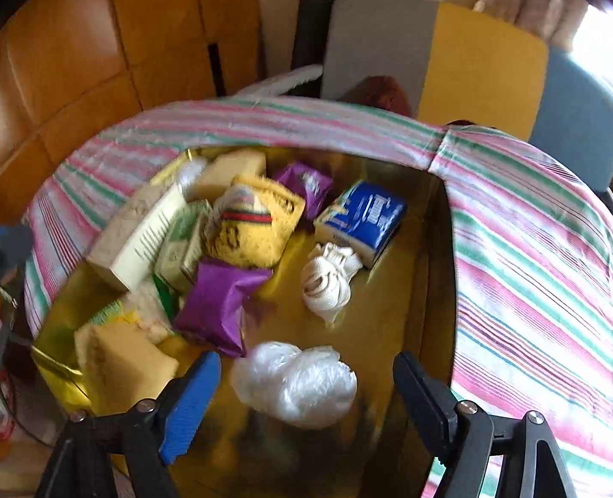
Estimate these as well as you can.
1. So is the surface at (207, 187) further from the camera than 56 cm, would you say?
No.
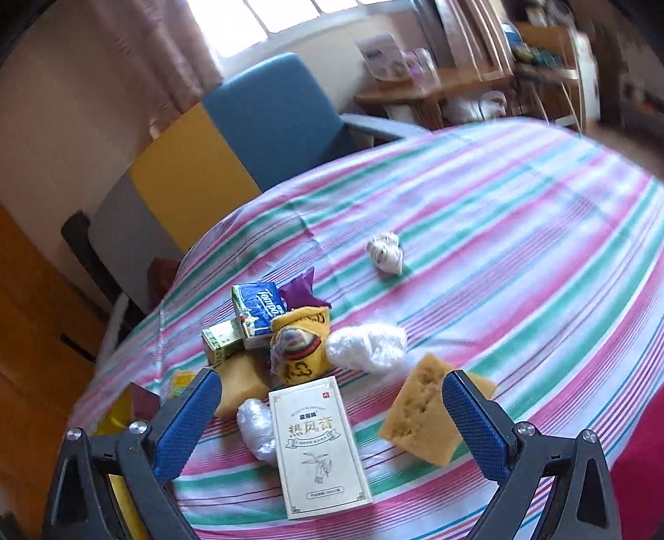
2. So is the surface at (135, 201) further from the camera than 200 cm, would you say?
No.
